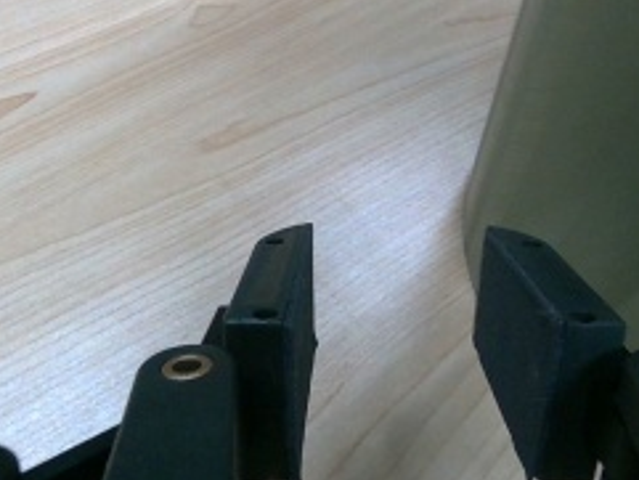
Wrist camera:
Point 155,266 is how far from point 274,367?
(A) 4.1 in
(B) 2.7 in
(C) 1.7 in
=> (A)
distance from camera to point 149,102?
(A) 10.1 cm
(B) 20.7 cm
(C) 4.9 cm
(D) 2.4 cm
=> (B)
